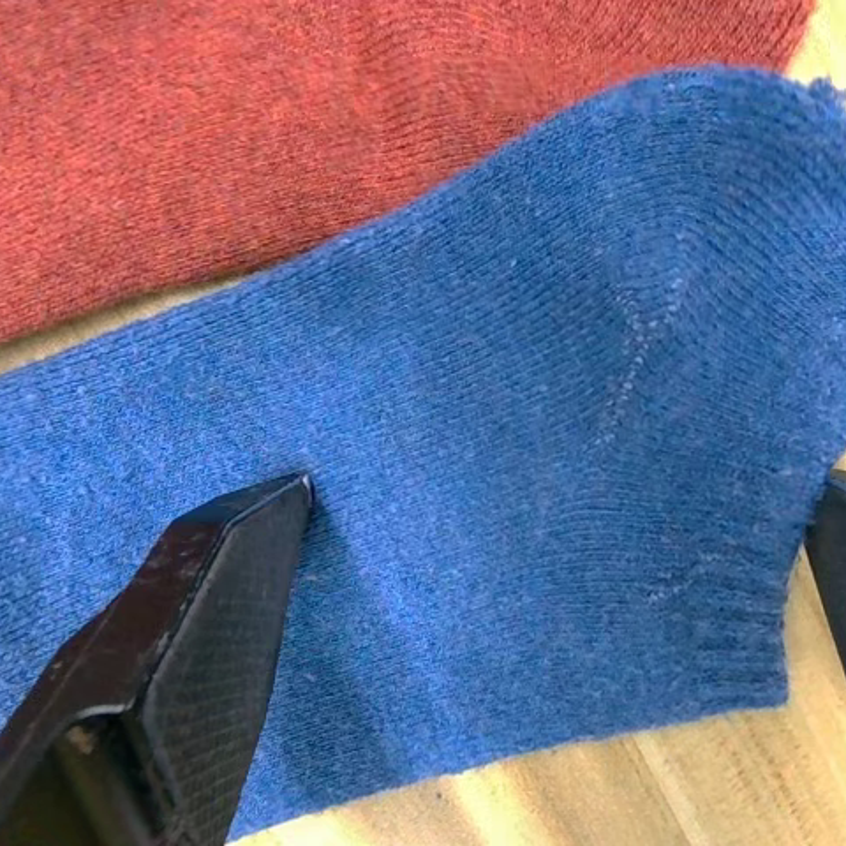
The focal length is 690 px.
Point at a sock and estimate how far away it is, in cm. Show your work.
Location: (571, 388)
Edge pixels: (370, 226), (498, 756)
Size in the image = √((498 - 370)² + (756 - 226)²) = 545 px
Real size ≈ 7.9 cm
Depth = focal length · real size / size in the image = 690 · 7.9 / 545 = 10.0 cm
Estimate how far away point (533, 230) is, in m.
0.093
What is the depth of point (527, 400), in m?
0.097
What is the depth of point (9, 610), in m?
0.103
